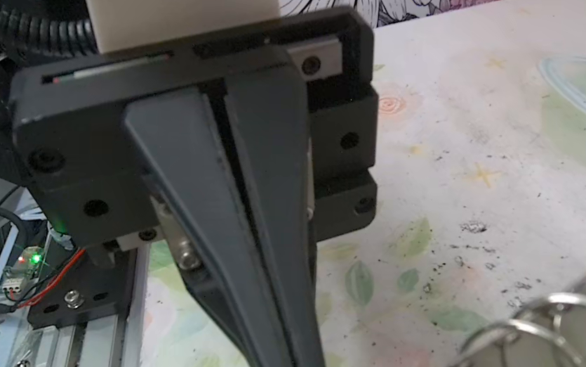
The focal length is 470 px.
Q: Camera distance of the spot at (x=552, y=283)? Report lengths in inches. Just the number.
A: 11.4
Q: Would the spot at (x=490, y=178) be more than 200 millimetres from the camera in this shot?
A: yes
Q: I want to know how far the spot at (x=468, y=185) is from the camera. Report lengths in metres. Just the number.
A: 0.375
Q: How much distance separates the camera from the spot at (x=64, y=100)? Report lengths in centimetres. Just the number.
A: 12.3
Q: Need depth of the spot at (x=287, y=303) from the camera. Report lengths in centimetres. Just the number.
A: 9.9
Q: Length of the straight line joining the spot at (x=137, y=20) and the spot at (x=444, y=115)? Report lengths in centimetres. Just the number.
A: 37.2
